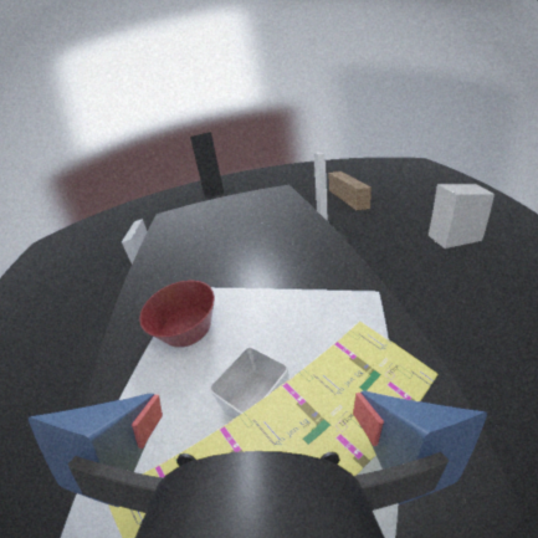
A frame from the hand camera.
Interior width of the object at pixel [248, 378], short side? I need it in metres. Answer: 0.058
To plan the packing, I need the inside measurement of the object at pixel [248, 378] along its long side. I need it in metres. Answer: 0.072
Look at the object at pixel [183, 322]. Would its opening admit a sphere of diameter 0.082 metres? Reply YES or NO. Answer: YES
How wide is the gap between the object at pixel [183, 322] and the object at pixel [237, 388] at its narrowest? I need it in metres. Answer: 0.093
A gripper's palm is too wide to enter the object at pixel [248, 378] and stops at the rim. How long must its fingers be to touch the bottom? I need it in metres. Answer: 0.061
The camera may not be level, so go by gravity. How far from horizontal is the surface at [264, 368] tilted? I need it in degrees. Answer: 89
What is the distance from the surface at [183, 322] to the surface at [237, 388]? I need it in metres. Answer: 0.176
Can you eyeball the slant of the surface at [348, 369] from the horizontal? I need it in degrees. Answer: 0
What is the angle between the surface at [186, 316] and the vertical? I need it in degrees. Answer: 89
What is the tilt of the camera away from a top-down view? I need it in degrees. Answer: 55
